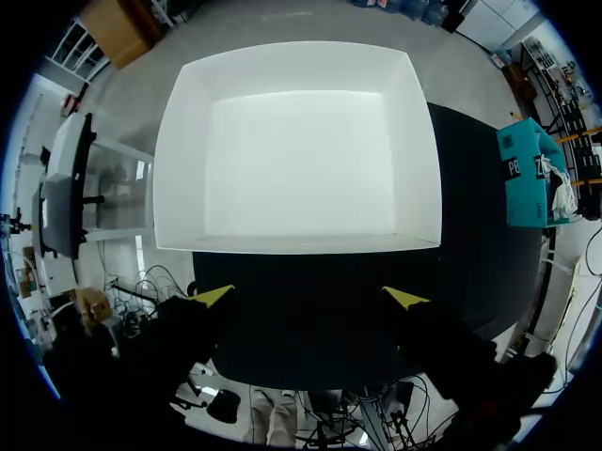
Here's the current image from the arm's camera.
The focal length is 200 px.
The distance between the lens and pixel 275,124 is 34.6 cm.
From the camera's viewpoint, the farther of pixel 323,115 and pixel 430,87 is pixel 430,87.
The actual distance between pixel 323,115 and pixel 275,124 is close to 9.4 cm.
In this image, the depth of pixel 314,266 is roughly 35.3 cm.
